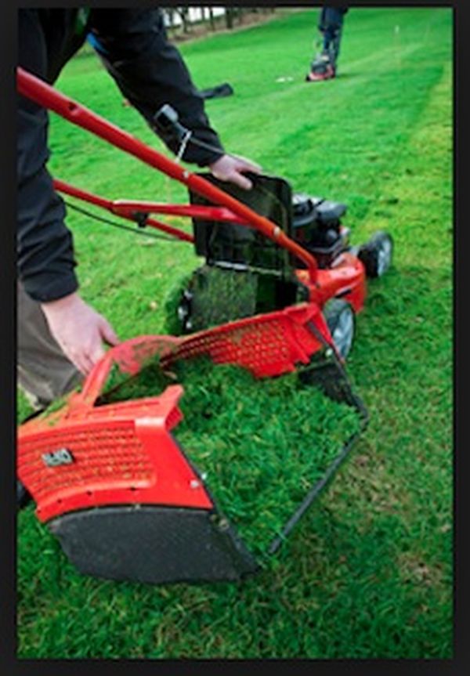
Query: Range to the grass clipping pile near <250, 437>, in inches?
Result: 76.6 in
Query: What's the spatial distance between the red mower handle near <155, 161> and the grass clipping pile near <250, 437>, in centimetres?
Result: 48.8 cm
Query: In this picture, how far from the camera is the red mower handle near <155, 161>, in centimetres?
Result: 176.8 cm
